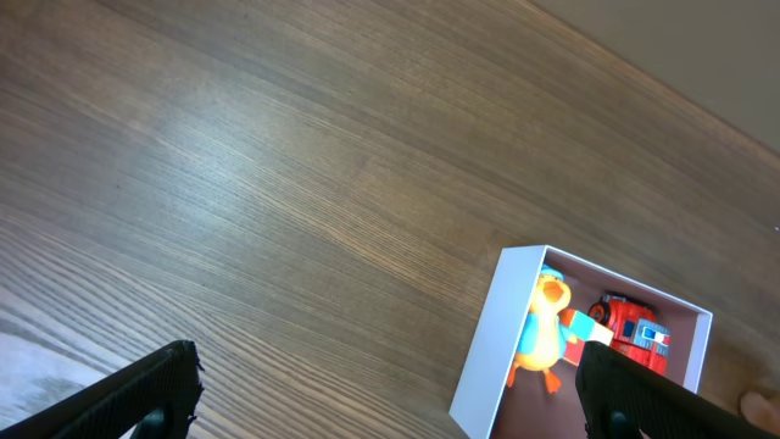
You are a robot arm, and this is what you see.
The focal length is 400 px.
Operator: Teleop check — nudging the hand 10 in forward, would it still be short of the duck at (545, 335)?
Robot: no
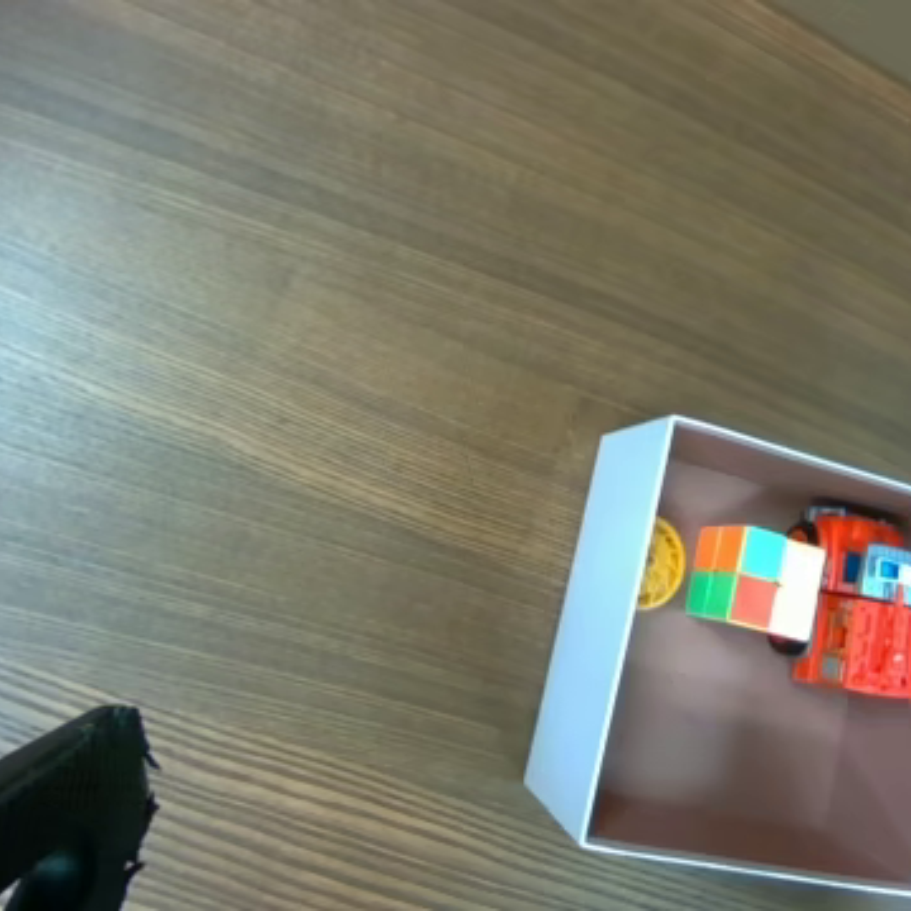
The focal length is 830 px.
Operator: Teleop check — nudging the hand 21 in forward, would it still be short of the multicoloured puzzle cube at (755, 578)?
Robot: no
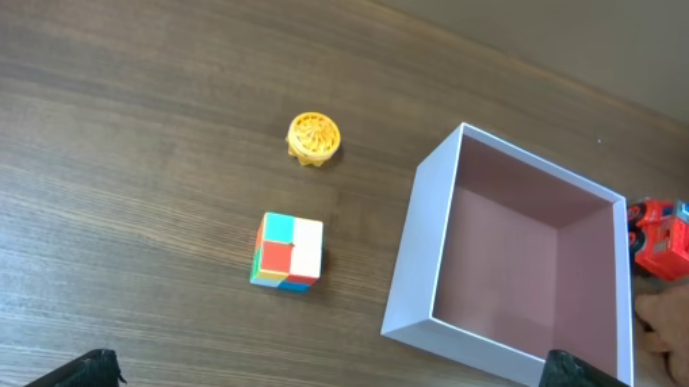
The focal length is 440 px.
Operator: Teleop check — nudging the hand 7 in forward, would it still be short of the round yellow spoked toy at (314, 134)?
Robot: yes
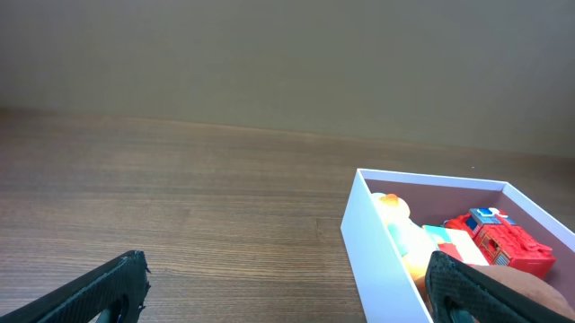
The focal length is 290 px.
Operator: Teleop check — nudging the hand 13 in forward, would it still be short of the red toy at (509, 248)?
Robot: no
